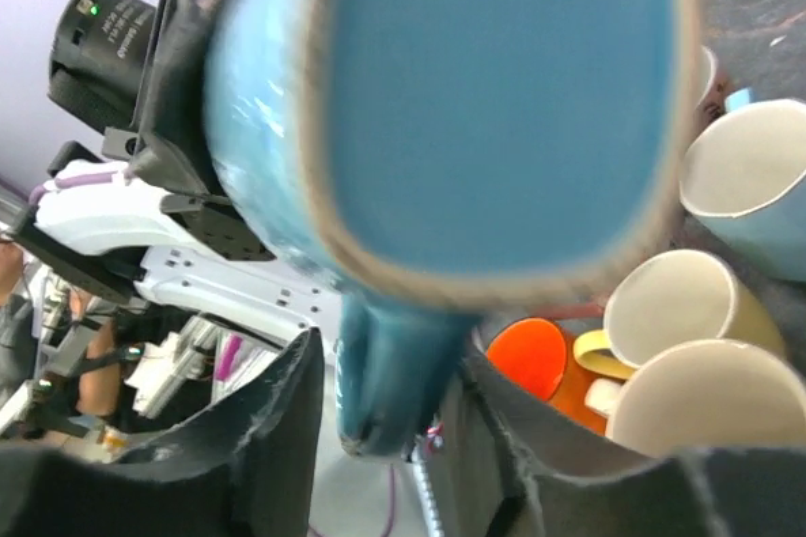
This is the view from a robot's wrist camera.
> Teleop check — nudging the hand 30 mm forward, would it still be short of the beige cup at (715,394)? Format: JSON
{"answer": true}
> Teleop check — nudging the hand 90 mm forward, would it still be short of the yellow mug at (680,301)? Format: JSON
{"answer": true}
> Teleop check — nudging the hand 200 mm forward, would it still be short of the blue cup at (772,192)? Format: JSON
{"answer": false}
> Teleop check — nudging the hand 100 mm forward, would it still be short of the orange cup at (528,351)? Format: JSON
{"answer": true}
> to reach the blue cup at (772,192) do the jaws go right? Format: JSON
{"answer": true}
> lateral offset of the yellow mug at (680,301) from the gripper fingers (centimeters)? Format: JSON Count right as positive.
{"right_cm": 18.6}
